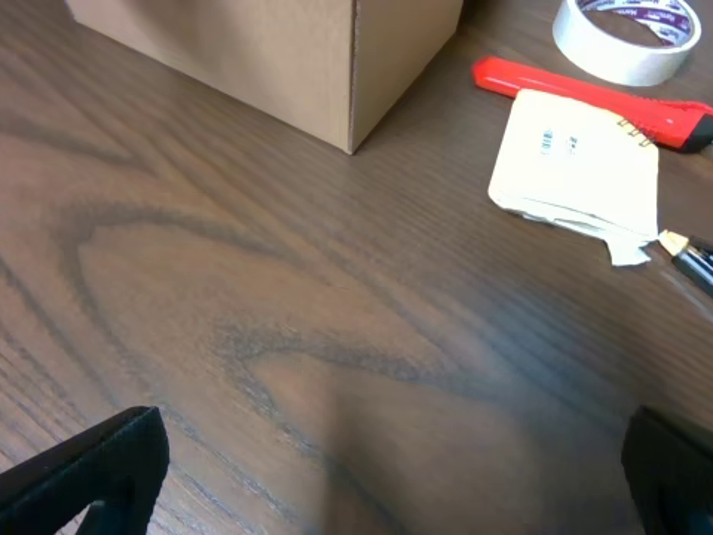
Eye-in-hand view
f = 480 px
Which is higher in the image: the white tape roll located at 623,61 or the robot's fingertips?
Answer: the white tape roll located at 623,61
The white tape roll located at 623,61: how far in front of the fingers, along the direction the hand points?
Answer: roughly 251 millimeters
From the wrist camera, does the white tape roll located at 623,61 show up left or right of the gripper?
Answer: right
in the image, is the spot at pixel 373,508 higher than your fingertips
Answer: no
